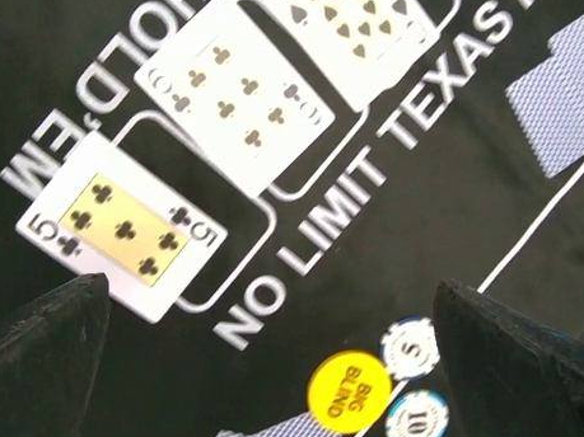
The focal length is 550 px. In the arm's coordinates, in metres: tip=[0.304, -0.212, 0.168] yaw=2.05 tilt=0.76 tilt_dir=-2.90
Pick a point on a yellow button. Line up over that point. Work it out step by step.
Yellow button: at (349, 391)
Where the gripper would land: (212, 217)
Offset right in the image ≈ 0.079 m
Offset up in the image ≈ -0.106 m
Image right, in the arm's axes = (cos(yaw), sin(yaw)) = (cos(2.05), sin(2.05)) = (-0.461, 0.887)
Image up, in the arm's axes = (-sin(yaw), cos(yaw)) = (-0.887, -0.461)
Move = offset right × image right + offset up × image up = 0.079 × (-0.461, 0.887) + (-0.106) × (-0.887, -0.461) = (0.058, 0.119) m
New position = tip + move = (0.304, -0.212) + (0.058, 0.119) = (0.362, -0.093) m
Length of the move = √(0.058² + 0.119²) = 0.132 m
Lined up already (within 0.02 m)? 0.132 ≥ 0.02, so no
